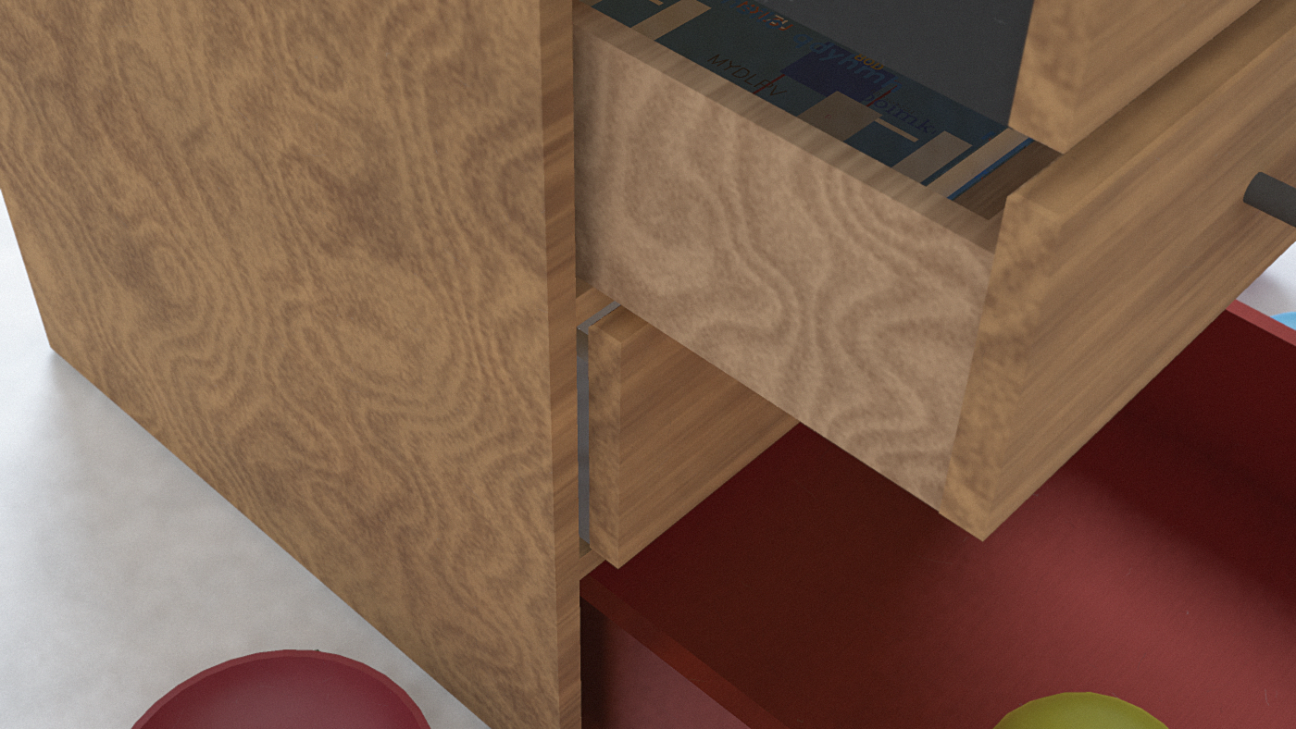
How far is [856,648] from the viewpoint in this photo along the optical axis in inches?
23.78

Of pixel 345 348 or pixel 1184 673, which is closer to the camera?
pixel 345 348

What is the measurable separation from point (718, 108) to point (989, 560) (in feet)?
1.07

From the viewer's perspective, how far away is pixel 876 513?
651mm

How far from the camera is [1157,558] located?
2.092ft

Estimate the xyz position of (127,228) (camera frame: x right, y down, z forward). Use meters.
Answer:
(-0.185, -0.049, 0.592)

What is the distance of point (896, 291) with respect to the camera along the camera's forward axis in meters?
0.35

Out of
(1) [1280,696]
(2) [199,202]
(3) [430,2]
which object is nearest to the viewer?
(3) [430,2]

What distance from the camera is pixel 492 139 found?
397mm

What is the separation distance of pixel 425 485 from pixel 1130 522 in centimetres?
28.8

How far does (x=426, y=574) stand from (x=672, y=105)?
24.4cm

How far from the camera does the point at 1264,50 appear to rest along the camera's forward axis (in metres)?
0.35

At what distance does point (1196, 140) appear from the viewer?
341 mm

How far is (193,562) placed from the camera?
0.65m

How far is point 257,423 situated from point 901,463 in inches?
11.67

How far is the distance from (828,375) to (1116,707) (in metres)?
0.20

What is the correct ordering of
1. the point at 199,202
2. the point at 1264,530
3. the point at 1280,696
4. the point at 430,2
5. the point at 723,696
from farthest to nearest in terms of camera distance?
the point at 1264,530 → the point at 1280,696 → the point at 199,202 → the point at 723,696 → the point at 430,2

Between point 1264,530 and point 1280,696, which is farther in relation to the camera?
point 1264,530

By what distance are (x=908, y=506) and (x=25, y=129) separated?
0.36 metres

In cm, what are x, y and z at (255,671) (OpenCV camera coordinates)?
(-13.8, 10.8, 58.3)

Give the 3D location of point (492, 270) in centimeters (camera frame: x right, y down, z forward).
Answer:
(-4.0, -2.4, 42.9)

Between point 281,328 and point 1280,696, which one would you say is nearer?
point 281,328

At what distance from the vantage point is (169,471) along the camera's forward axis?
679 millimetres
